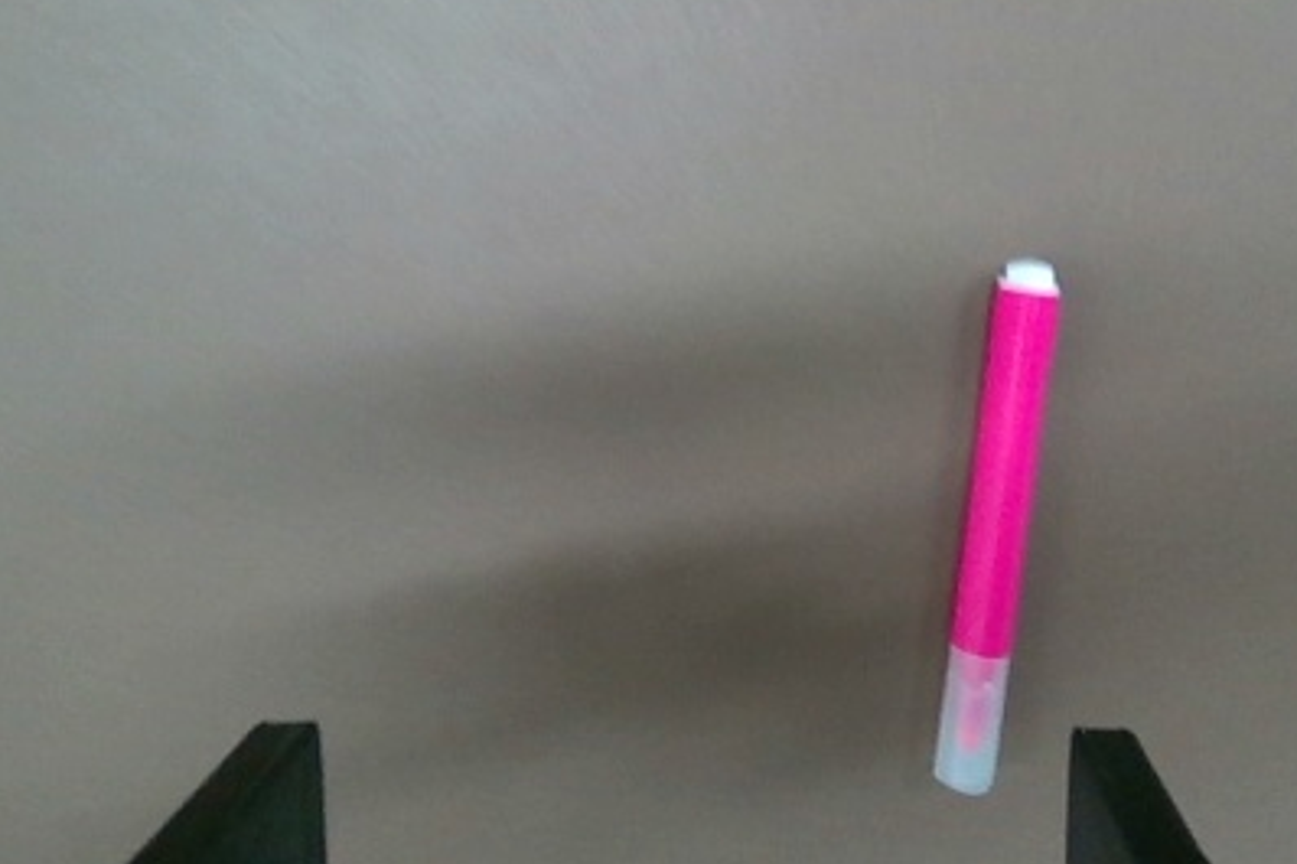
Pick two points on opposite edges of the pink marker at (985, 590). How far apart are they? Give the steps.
Real size ≈ 13.2 cm
Edge pixels: (958, 789), (1032, 263)
Apparent size = √((1032 - 958)² + (789 - 263)²) = 531 px
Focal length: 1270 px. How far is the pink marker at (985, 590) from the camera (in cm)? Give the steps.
Distance = focal length × real size / apparent size = 1270 × 13.2 / 531 = 31.6 cm
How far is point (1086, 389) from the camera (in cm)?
31.0
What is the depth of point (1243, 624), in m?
0.325
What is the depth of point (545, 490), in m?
0.293
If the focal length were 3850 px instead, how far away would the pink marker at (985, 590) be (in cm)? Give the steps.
Distance = focal length × real size / apparent size = 3850 × 13.2 / 531 = 95.7 cm
